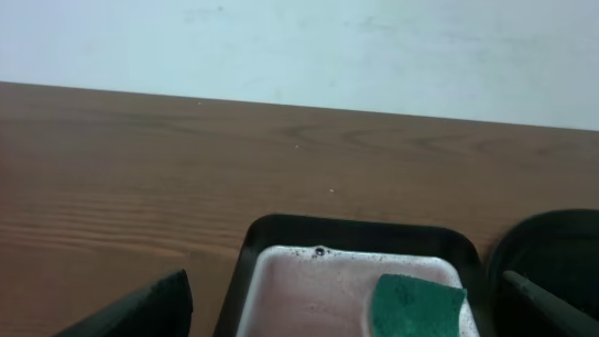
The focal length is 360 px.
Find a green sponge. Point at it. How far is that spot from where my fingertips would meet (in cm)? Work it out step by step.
Where the fingertips would meet: pixel (339, 289), depth ≈ 9.5 cm
Green sponge: pixel (414, 311), depth ≈ 24.6 cm
Ahead = object depth − fingertip depth = 24.6 − 9.5 = 15.1 cm
Right of the fingertips ≈ 5.0 cm
Down from the fingertips ≈ 6.9 cm
Total distance = √(ahead² + right² + down²) = √(15.1² + 5.0² + 6.9²) = 17.3 cm
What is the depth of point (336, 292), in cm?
28.0
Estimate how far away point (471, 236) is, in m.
0.37
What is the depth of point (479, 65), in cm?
57.4
